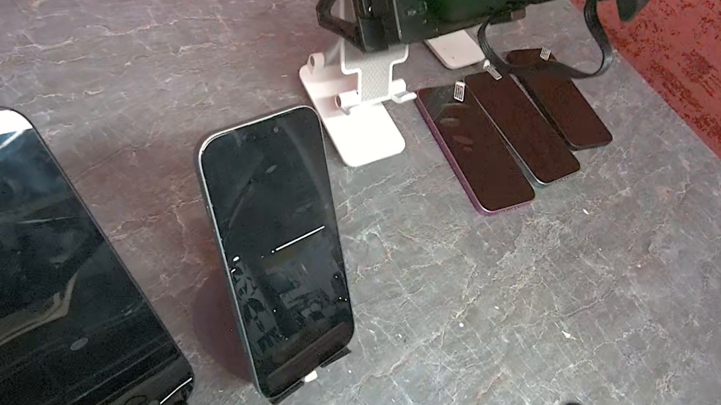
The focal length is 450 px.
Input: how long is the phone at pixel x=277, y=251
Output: That's around 5.7 in.
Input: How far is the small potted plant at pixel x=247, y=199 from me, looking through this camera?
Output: No small potted plant in view, so I can't say.
